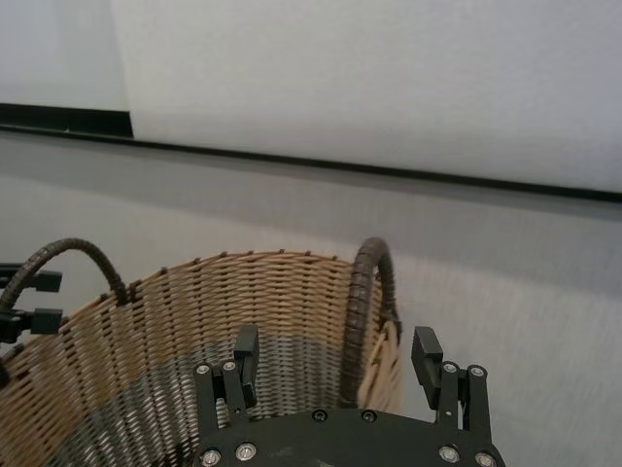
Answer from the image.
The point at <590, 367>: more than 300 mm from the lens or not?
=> yes
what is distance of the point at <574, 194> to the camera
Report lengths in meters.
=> Close to 0.41 m.
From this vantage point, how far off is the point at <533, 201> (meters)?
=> Depth: 0.45 m.
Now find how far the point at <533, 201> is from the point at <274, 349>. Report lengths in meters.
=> Best guess: 0.37 m.
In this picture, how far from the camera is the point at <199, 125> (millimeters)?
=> The camera is 603 mm from the point at <199, 125>.
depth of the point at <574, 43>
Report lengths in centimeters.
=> Estimated at 36 cm.
